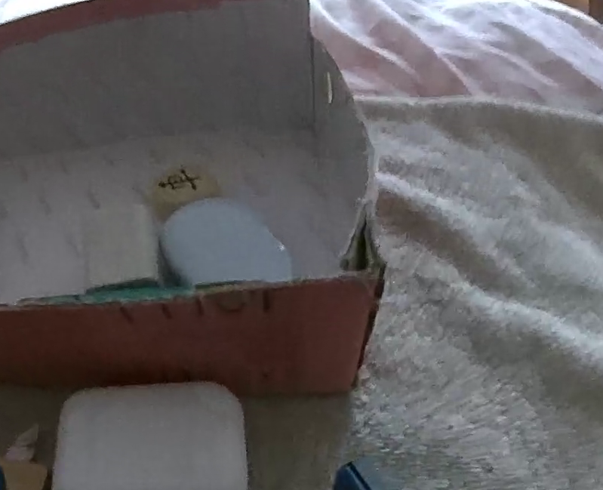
Is point (318, 344) more than 8 inches from where the picture was taken?
A: No
B: Yes
Answer: A
I'd like the distance from the camera to point (106, 415).
A: 9.7 inches
B: 2.0 inches
C: 4.4 inches
D: 0.9 inches
Answer: C
Tell me by how much point (338, 197) is farther from the camera than point (11, 418).
A: 3.0 inches
B: 4.8 inches
Answer: A
Identify the one closer to the camera: point (206, 161) or point (554, 310).
A: point (554, 310)
B: point (206, 161)
Answer: A
Camera-to-point (527, 257) range?
A: 3.8 inches
B: 1.8 inches
C: 15.4 inches
D: 7.6 inches
Answer: D
Find the distance between point (206, 161) and point (11, 418).
A: 3.5 inches
B: 6.1 inches
Answer: B
